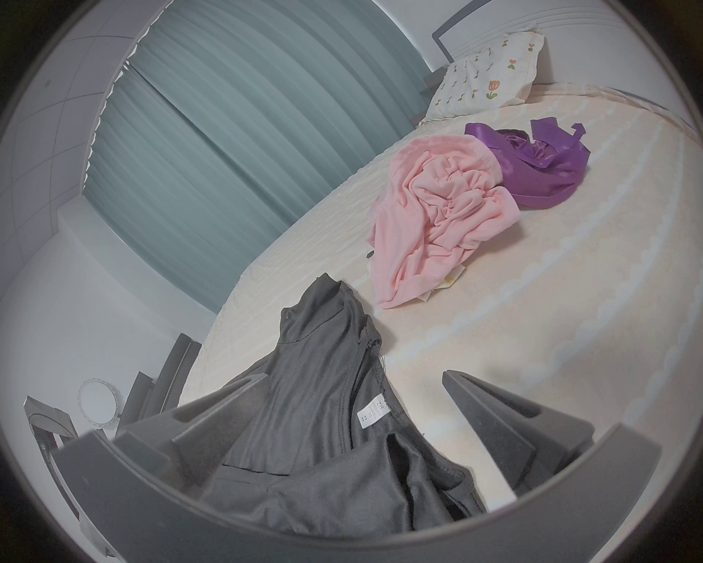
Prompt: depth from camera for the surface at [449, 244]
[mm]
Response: 190 mm

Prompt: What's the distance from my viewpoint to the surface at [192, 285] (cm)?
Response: 184.4 cm

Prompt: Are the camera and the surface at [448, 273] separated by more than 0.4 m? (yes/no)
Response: No

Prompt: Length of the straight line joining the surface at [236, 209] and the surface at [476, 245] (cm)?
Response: 175.0 cm

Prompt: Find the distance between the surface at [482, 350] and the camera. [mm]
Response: 140 mm

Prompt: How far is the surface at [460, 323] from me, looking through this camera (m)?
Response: 0.168 m

